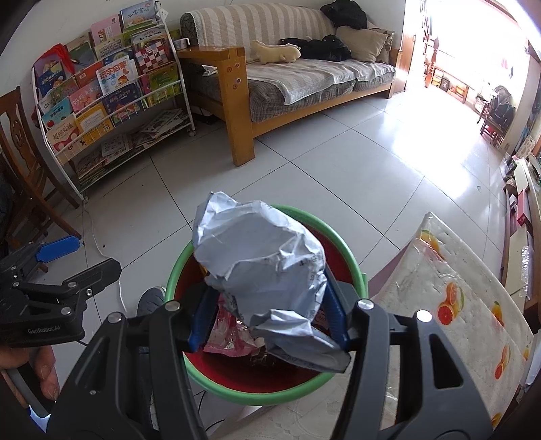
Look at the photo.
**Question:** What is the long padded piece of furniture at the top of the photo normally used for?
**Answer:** Sitting or lying down

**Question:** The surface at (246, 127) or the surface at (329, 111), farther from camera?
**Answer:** the surface at (329, 111)

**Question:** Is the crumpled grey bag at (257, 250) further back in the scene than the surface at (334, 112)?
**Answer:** no

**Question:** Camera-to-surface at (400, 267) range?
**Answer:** about 258 mm

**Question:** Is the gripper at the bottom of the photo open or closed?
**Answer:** The gripper is open, with its fingers apart.

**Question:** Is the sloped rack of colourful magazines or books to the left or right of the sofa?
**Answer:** Left

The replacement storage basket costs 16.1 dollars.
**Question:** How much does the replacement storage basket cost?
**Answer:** 16.1 dollars

